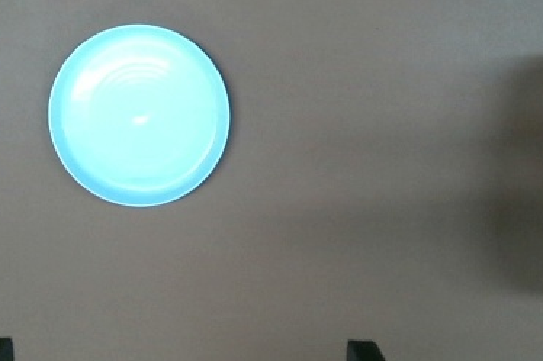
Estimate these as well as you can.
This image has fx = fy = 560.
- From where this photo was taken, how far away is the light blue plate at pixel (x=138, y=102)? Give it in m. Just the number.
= 0.583
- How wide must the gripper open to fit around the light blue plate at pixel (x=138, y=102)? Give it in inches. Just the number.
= 7.3
